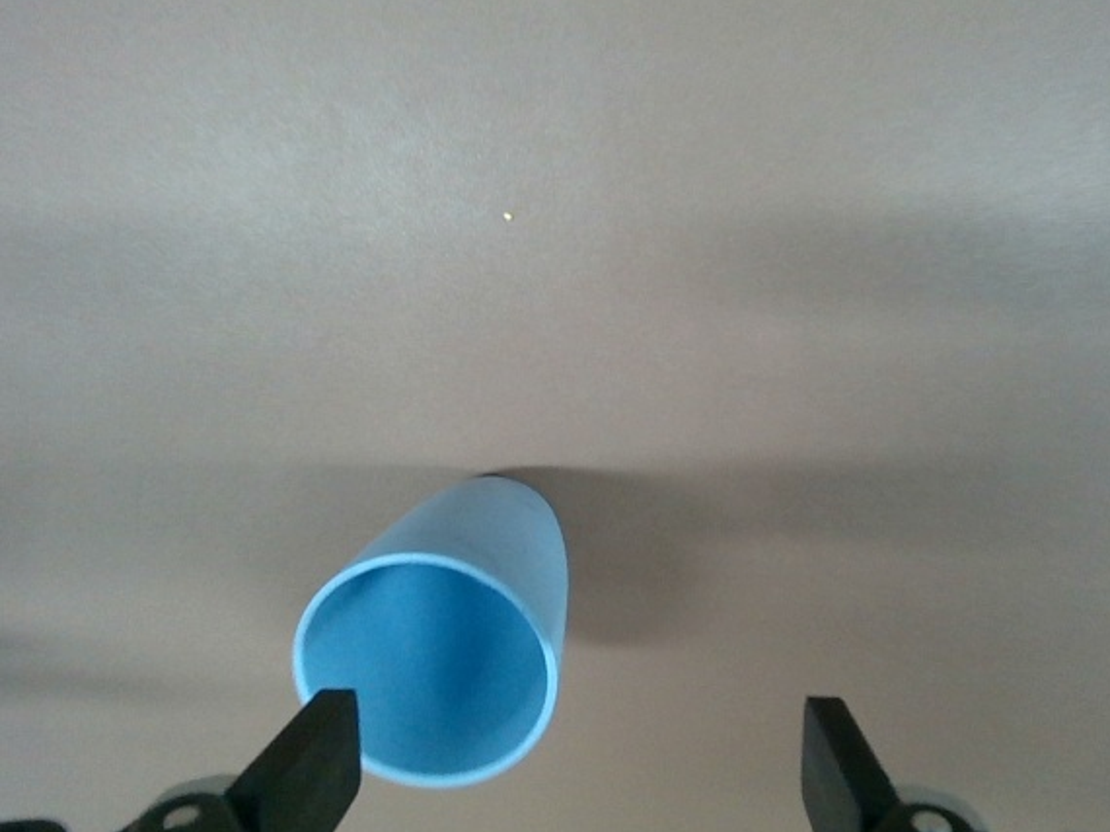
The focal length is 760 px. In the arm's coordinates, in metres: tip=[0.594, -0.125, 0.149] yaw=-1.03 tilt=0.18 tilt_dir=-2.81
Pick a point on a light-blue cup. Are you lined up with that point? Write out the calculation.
Light-blue cup: pixel (443, 624)
Going straight down, the gripper lands at: (618, 506)
Error right in the image ≈ -0.070 m
Error up in the image ≈ -0.041 m
Image right, in the arm's axes = (cos(yaw), sin(yaw)) = (cos(-1.03), sin(-1.03)) = (0.515, -0.857)
Image up, in the arm's axes = (-sin(yaw), cos(yaw)) = (0.857, 0.515)
Move = error right × image right + error up × image up = -0.070 × (0.515, -0.857) + (-0.041) × (0.857, 0.515) = (-0.071, 0.039) m
Target = tip + move = (0.594, -0.125) + (-0.071, 0.039) = (0.523, -0.086) m
Distance to move = √((-0.071)² + 0.039²) = 0.081 m
Lined up (within 0.02 m)? 0.081 ≥ 0.02, so no
